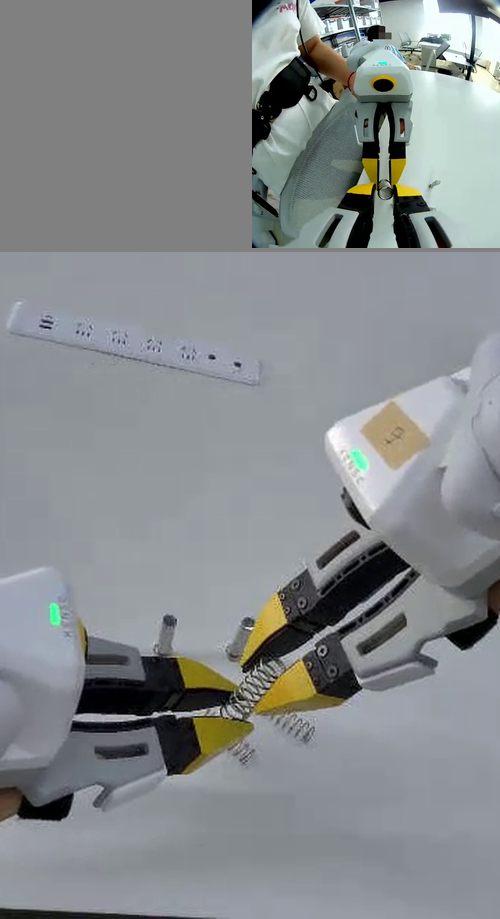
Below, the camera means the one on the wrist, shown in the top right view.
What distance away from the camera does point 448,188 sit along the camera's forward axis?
0.660 feet

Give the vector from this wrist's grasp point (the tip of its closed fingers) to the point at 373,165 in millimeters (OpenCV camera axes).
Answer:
(-14, -20, 11)

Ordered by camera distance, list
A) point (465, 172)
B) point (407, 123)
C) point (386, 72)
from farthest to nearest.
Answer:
point (465, 172), point (407, 123), point (386, 72)

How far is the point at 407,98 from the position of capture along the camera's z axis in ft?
0.460

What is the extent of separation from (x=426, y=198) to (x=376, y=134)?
0.216 meters

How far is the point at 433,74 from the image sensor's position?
1.861 ft

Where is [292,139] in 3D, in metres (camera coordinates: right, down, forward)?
(-0.149, 0.023, 0.152)

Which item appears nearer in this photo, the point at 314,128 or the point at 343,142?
the point at 314,128

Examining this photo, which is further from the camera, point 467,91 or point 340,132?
point 467,91

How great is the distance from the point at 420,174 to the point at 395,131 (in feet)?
0.609

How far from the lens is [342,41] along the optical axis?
1.666m

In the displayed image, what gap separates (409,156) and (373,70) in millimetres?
256

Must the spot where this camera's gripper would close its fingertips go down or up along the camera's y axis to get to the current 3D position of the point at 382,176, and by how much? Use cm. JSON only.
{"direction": "down", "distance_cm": 6.8}

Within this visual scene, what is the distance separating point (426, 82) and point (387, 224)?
61.6cm

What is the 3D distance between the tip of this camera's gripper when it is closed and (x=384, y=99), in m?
0.108

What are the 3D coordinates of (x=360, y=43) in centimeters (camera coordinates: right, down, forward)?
(-2.0, -10.2, 11.1)

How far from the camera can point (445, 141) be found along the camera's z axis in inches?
11.47

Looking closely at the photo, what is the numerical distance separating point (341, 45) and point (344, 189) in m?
1.916

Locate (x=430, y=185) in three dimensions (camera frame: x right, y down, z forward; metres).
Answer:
(0.133, 0.150, 0.213)

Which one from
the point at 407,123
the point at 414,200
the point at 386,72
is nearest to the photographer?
the point at 414,200

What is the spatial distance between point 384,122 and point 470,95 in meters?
0.480

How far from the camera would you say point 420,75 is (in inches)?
22.52

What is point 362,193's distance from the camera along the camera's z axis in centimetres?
7.9

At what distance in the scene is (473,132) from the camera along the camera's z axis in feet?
0.919

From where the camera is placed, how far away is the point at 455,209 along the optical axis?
6.17 inches

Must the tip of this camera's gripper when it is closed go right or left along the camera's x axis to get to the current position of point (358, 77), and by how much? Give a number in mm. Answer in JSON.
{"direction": "left", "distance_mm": 29}

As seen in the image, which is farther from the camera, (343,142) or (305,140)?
(343,142)
